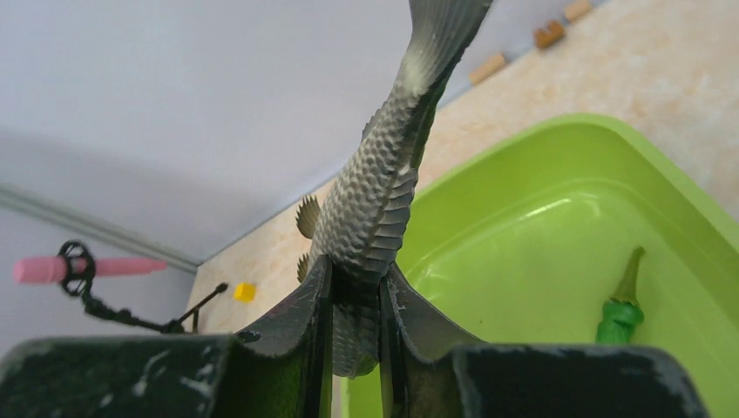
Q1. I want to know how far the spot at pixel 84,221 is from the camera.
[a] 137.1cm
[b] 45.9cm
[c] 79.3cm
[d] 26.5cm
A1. c

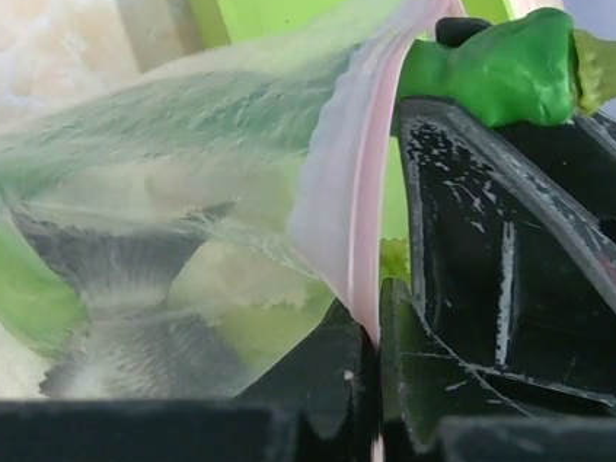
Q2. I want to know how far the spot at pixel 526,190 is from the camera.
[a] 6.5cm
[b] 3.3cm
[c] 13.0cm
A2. c

